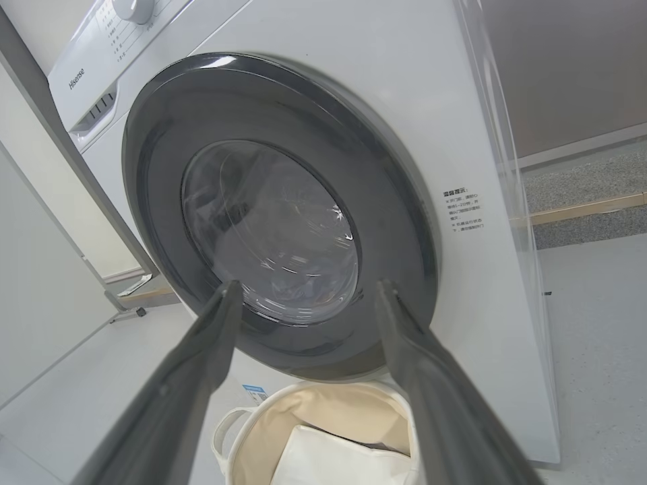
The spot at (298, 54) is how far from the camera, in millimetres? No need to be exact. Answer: 325 millimeters
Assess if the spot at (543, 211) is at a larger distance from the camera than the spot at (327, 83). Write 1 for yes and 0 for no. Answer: 1
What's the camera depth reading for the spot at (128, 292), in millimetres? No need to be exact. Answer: 1507 millimeters
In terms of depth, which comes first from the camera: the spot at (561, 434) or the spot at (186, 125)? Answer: the spot at (186, 125)
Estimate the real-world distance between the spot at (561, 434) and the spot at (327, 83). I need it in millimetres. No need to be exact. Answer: 630 millimeters
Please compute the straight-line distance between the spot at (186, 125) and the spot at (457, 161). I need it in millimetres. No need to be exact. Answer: 317 millimeters
